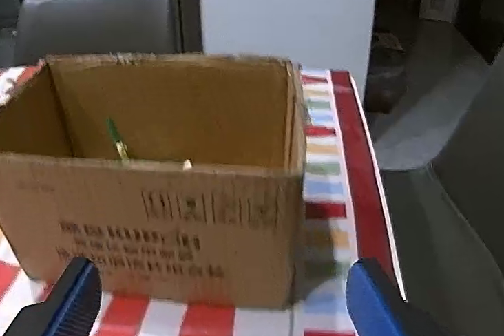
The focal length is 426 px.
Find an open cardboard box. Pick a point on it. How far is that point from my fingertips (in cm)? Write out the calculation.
Where the fingertips would meet: pixel (227, 264), depth ≈ 12.9 cm
Open cardboard box: pixel (149, 210), depth ≈ 25.9 cm
Ahead = object depth − fingertip depth = 25.9 − 12.9 = 13.0 cm
Right of the fingertips ≈ -4.7 cm
Down from the fingertips ≈ 0.3 cm
Straight-line distance = √(ahead² + right² + down²) = √(13.0² + (-4.7)² + 0.3²) = 13.8 cm
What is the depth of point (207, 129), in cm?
39.3
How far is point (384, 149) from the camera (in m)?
1.715
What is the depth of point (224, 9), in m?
1.399
